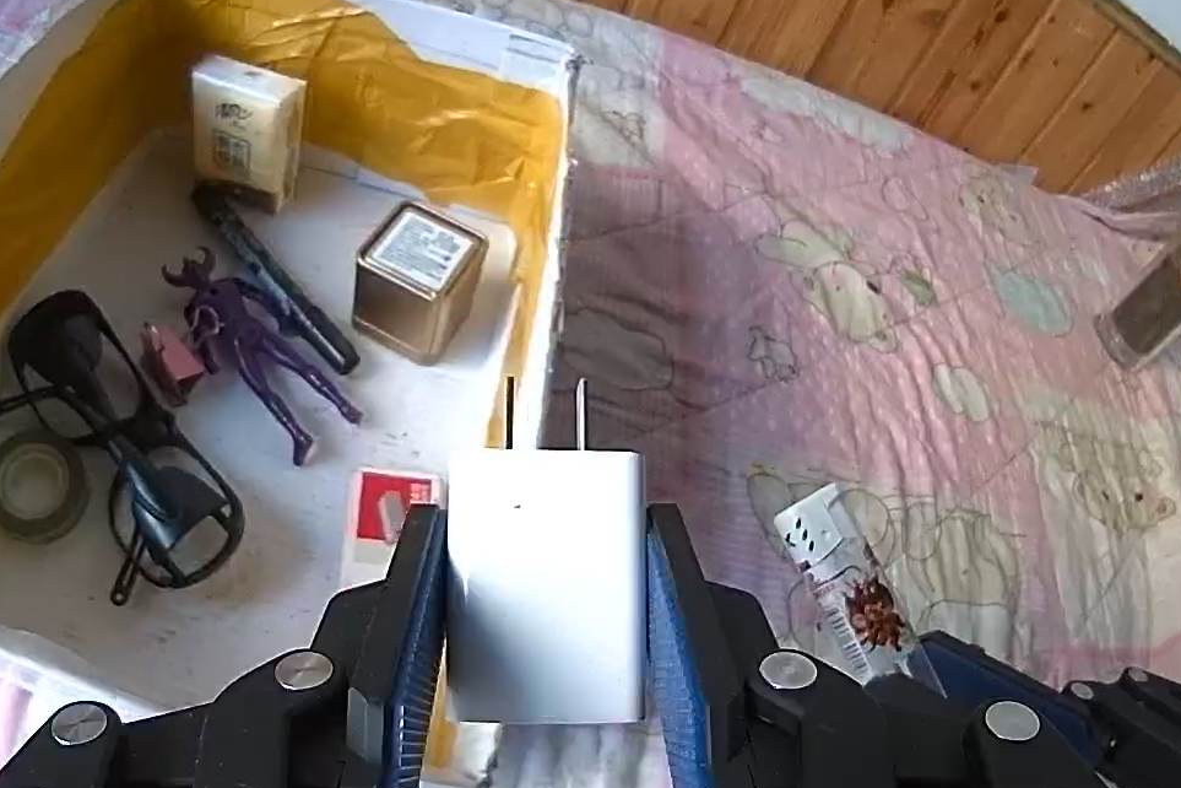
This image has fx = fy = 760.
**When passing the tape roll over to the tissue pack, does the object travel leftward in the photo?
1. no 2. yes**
1

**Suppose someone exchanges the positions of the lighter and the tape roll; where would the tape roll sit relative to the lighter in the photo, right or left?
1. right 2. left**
1

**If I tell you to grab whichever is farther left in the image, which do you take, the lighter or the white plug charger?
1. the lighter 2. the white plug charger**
2

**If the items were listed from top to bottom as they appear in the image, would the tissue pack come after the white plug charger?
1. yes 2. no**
2

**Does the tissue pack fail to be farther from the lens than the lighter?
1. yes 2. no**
2

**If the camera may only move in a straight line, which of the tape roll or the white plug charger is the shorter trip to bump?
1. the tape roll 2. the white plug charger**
2

